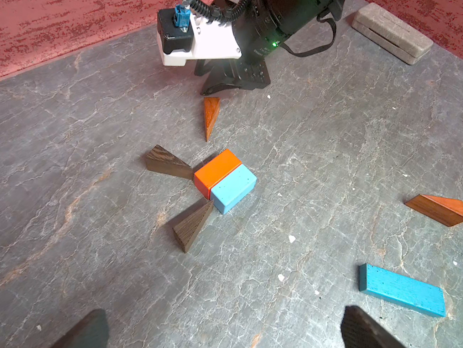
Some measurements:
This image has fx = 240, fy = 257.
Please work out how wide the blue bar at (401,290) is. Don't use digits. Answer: Thirty-three millimetres.
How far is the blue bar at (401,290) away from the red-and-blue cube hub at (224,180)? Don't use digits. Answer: Two hundred thirty-eight millimetres.
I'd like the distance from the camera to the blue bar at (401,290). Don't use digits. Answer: Two hundred seventy-six millimetres.
